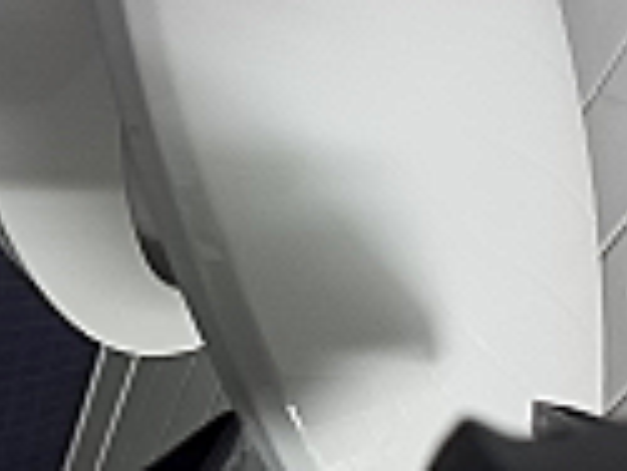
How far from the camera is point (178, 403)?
838mm

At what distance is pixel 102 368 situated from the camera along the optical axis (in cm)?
99.1

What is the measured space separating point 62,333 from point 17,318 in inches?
4.00

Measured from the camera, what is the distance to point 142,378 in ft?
2.949

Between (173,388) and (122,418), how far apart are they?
0.220 m

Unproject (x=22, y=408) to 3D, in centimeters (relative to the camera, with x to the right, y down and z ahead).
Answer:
(-60.1, 35.8, 91.6)

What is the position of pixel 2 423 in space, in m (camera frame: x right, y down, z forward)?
(-0.634, 0.384, 0.903)

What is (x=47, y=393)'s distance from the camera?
0.941 meters

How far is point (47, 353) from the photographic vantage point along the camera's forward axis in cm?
88.2

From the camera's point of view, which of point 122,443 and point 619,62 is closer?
point 619,62

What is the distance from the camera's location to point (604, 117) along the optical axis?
0.381 m

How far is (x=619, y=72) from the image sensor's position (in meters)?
0.387

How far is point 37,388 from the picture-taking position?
0.915 metres

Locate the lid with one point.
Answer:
[378,212]

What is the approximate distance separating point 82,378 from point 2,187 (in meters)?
0.843

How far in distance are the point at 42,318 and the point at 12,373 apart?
0.135 metres
